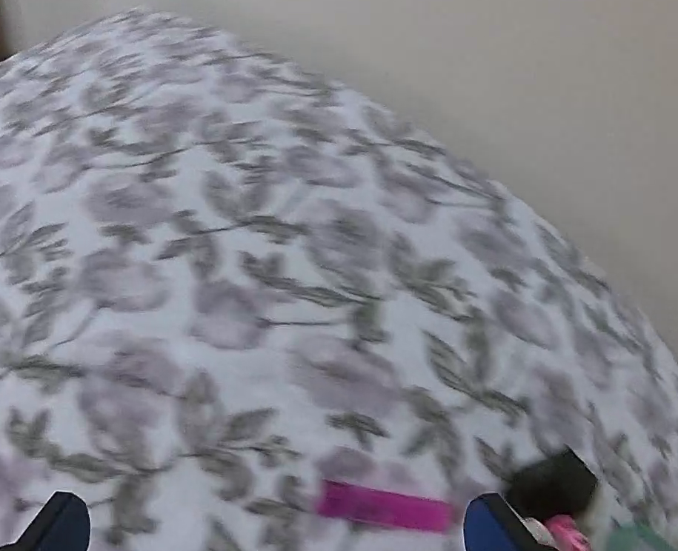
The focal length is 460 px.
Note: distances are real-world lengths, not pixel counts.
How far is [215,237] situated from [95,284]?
3.71 inches

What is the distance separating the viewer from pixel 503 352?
32.8 cm

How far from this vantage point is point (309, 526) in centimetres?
22.5

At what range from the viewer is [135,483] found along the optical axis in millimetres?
213

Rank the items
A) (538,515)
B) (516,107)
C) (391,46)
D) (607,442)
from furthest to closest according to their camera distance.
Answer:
(391,46)
(516,107)
(607,442)
(538,515)

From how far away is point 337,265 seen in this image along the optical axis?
1.109 ft

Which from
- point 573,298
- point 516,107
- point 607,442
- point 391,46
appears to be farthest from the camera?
point 391,46

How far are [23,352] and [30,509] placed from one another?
10.3 cm

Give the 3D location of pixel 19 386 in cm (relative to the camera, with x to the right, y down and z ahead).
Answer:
(-19.6, 6.1, 22.5)

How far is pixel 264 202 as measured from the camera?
359mm

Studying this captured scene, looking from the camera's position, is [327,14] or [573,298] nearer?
[573,298]

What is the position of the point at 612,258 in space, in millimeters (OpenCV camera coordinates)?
(299, -34, 437)

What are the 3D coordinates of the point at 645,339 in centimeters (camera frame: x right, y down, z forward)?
(31.7, 4.6, 39.0)

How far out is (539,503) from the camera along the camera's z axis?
240 millimetres

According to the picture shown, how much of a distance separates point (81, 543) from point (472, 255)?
35.6 cm

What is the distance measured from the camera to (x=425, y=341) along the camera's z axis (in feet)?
1.040

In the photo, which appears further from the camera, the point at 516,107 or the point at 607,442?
the point at 516,107

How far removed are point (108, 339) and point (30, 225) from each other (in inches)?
5.22

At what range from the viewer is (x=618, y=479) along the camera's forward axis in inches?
11.44

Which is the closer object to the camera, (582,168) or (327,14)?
(582,168)

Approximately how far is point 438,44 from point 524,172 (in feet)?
0.531

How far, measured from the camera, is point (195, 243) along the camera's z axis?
32.0cm

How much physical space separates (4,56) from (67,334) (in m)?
1.327
